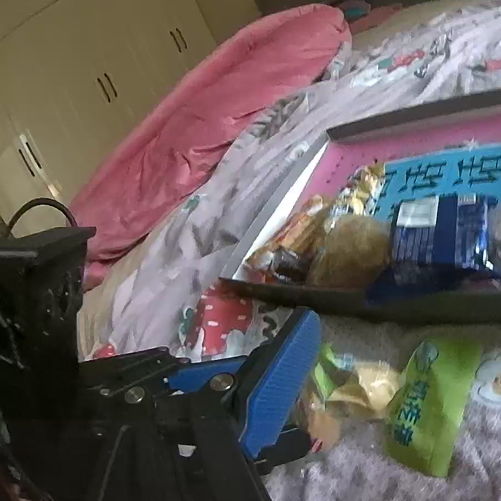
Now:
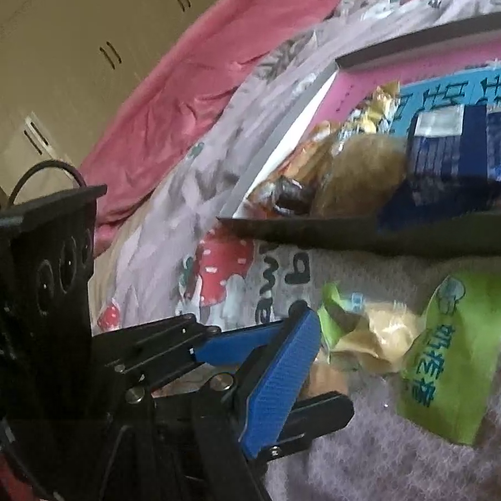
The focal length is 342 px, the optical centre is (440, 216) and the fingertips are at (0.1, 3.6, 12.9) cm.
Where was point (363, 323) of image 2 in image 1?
[353, 378]
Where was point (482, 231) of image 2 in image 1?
[452, 306]
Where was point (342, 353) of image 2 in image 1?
[336, 402]
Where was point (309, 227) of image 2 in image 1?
[304, 294]
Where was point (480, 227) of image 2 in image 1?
[450, 303]
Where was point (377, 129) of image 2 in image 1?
[365, 208]
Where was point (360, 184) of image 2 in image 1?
[350, 261]
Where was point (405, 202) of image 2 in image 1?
[388, 282]
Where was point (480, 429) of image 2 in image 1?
[450, 464]
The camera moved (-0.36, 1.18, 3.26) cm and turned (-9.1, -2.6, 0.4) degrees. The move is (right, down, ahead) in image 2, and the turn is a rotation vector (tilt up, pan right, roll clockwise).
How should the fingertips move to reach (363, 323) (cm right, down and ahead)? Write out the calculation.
In image 1: (353, 378)
Lens distortion: too large to triangulate
Estimated depth ~ 13.8 cm
Right of the camera ~ -3.3 cm
Down from the camera ~ 4.5 cm
Offset = (right, down, depth) - fingertips = (-3.3, 4.5, 13.8) - (0.1, 3.6, 12.9) = (-3.4, 0.9, 0.9) cm
Would closing now pinch that exact spot? maybe
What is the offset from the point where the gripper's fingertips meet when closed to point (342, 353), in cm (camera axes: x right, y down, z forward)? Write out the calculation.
In image 1: (336, 402)
Lens distortion: too large to triangulate
Estimated depth ~ 13.5 cm
Right of the camera ~ -4.2 cm
Down from the camera ~ 5.9 cm
Offset = (right, down, depth) - fingertips = (-4.2, 5.9, 13.5) - (0.1, 3.6, 12.9) = (-4.3, 2.3, 0.6) cm
Would closing now pinch that exact spot? no
